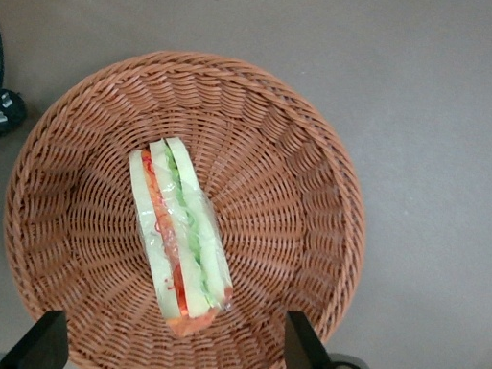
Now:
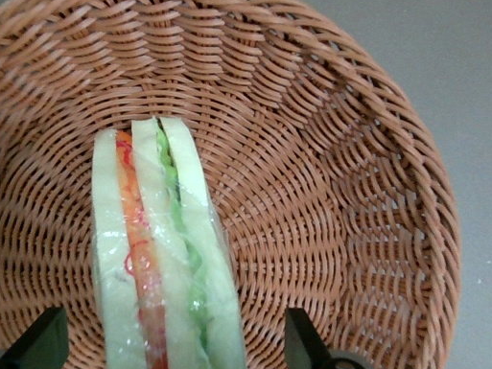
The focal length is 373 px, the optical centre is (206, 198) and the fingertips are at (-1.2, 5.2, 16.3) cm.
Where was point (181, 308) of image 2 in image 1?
[185, 245]
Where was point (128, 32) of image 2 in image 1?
[138, 91]
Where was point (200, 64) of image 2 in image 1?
[186, 99]
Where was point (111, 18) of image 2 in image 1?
[127, 87]
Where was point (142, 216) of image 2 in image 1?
[161, 200]
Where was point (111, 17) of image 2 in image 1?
[127, 86]
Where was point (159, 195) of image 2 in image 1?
[169, 187]
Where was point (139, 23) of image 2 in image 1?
[144, 85]
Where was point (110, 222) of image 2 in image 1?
[145, 206]
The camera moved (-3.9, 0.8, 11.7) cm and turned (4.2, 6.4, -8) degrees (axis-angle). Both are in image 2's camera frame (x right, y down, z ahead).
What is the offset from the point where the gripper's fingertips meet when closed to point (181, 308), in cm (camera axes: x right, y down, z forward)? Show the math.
Match in image 1: (185, 245)
Lens distortion: small
Corrected for the turn = (185, 245) rotated by (-4.2, -6.4, 8) degrees = (134, 267)
Disparity in x = 134 − 181 = -47 px
Pixels from centre = 134 − 206 = -72 px
Depth = (focal length × move right − pixels from centre × move ahead) ÷ disparity = (373 × (-3.9) − (-72) × 11.7) ÷ (-47) = (-1454.7 − (-842.4)) ÷ (-47) = -612.3 ÷ (-47) = 13.0 cm
Right of the camera = (x − centre x) × depth ÷ focal length = (181 − 206) × 13.0 ÷ 373 = -0.9 cm
Down from the camera = (y − centre y) × depth ÷ focal length = (308 − 198) × 13.0 ÷ 373 = 3.8 cm
Offset = (right, down, depth) − fingertips = (-0.9, 3.8, 13.0) − (-1.2, 5.2, 16.3) = (0.3, -1.4, -3.3) cm
Would closing now pinch that exact spot? no
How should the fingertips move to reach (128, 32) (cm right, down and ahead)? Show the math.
Match in image 1: (138, 91)
Lens distortion: small
Corrected for the turn = (138, 91) rotated by (-4.2, -6.4, 8) degrees = (110, 106)
Disparity in y = 106 − 32 = 74 px
Pixels from centre = 106 − 198 = -92 px
Depth = (focal length × move down − pixels from centre × move ahead) ÷ disparity = (373 × 0.8 − (-92) × 11.7) ÷ 74 = (298.4 − (-1076.4)) ÷ 74 = 1374.8 ÷ 74 = 18.6 cm
Right of the camera ≈ -4.0 cm
Down from the camera ≈ -8.4 cm
Offset = (right, down, depth) − fingertips = (-4.0, -8.4, 18.6) − (-1.2, 5.2, 16.3) = (-2.8, -13.6, 2.3) cm
Would closing now pinch that exact spot? no
